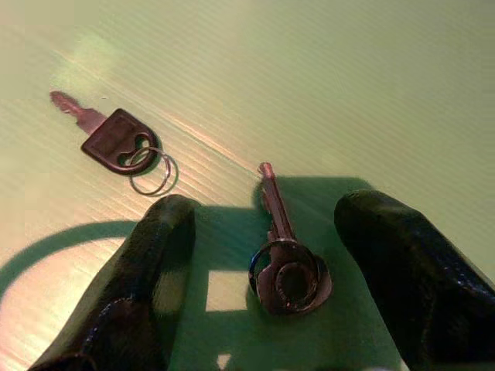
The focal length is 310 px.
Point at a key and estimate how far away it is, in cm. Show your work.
Position in the image: (116, 135)
Edge pixels: (50, 95), (152, 163)
Apparent size = √((152 - 50)² + (163 - 95)²) = 123 px
Actual size ≈ 4.4 cm
Distance from the camera = focal length · actual size / apparent size = 310 · 4.4 / 123 = 11.1 cm
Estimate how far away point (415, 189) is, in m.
0.118
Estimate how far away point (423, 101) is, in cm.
12.9
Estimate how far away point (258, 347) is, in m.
0.099
